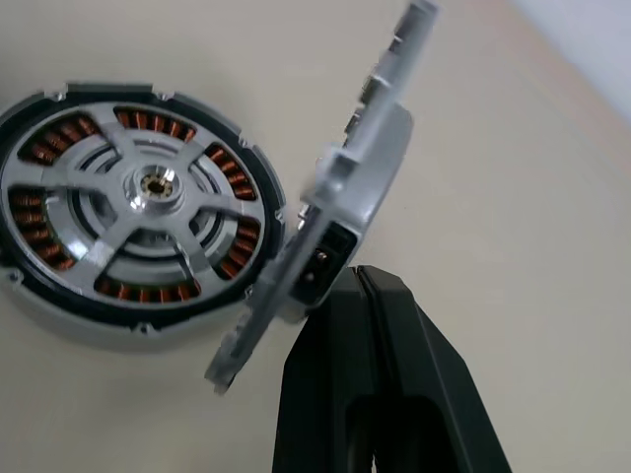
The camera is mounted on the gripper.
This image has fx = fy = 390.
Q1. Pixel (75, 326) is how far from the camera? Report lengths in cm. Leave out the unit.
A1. 12.3

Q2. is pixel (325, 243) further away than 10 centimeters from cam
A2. Nope

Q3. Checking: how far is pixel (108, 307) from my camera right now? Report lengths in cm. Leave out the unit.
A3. 11.8

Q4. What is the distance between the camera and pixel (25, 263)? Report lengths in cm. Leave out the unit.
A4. 11.2

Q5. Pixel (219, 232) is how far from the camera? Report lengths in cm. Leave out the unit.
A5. 14.2

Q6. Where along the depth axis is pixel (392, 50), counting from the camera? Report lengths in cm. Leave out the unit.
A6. 7.2

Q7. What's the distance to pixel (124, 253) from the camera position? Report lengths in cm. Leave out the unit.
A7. 12.1

